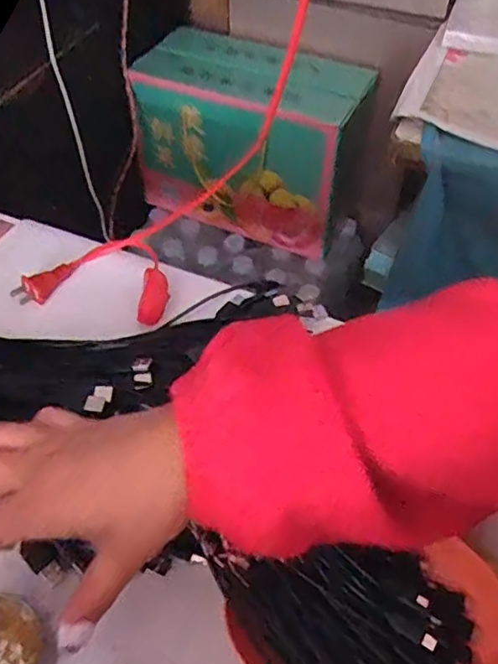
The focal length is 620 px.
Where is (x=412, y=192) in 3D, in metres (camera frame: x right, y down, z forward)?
(0.241, -0.207, 0.918)

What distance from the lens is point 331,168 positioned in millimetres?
841

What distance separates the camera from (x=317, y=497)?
291 millimetres

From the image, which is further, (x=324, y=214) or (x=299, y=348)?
(x=324, y=214)

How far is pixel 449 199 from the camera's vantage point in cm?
67.5

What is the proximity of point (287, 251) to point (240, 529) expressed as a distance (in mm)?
717

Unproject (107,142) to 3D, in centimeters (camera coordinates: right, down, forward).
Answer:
(-20.8, -27.9, 91.0)

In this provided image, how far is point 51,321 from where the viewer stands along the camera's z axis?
50.1cm

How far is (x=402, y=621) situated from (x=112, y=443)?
7.28 inches

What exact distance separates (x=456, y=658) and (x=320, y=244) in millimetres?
678

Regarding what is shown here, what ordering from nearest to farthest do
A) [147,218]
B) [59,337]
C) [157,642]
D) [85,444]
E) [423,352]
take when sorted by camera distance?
[423,352]
[85,444]
[157,642]
[59,337]
[147,218]

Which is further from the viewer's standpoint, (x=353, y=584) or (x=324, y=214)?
(x=324, y=214)

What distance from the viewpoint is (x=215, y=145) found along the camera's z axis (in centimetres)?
89.8

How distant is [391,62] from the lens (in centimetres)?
85.7

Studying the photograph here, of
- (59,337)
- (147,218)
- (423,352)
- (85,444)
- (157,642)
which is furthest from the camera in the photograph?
(147,218)

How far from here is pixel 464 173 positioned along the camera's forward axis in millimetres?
656

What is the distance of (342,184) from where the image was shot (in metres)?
0.99

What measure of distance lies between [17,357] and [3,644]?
20.5cm

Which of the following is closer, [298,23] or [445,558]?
[298,23]

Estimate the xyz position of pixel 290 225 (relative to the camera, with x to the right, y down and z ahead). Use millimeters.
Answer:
(63, -162, 940)

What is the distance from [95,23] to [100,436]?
2.256 feet

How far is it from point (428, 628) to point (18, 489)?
23.1cm

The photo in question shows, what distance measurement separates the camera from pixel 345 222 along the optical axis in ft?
3.29
